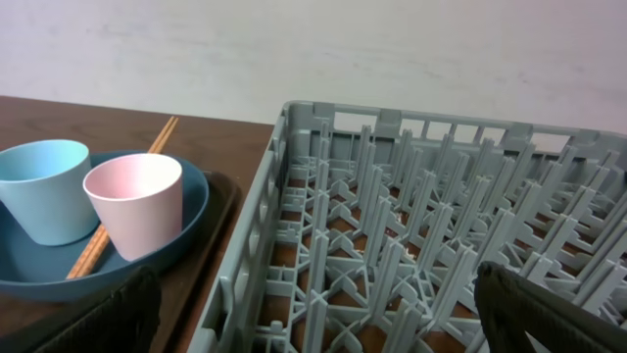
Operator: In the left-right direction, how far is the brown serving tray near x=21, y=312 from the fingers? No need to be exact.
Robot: Left 231 millimetres.
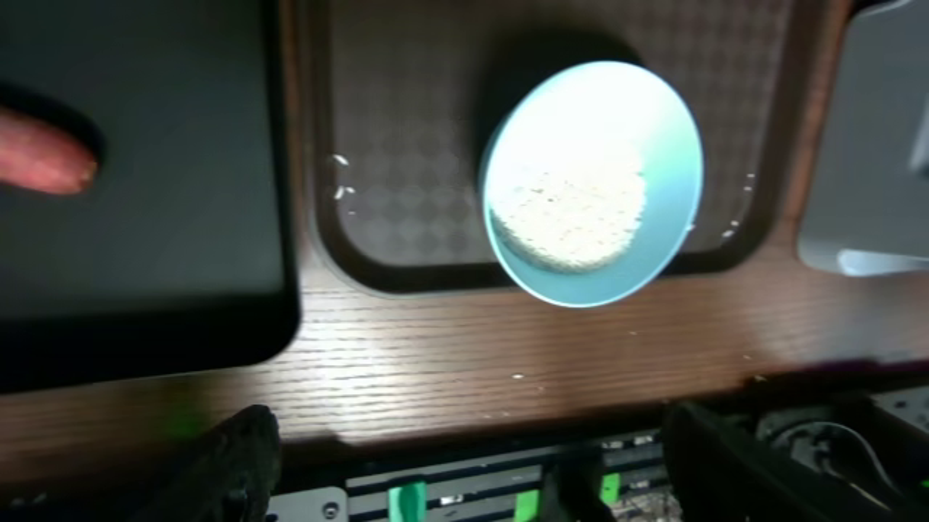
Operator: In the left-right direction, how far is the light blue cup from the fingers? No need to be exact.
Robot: Right 73 millimetres.
